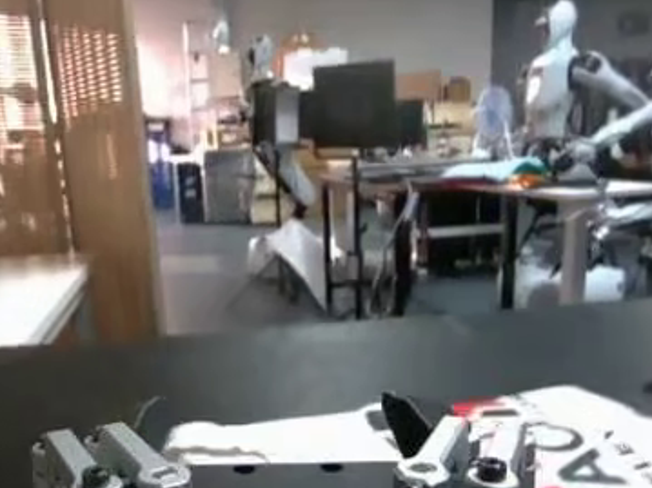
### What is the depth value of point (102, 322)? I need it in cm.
about 119.7 cm

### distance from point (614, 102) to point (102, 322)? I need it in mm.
about 2457 mm

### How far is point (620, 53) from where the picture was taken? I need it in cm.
about 704.0 cm

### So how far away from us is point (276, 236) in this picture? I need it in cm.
about 338.8 cm

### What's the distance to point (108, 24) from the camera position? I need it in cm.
about 100.8 cm

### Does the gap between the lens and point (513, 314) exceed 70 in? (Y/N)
N

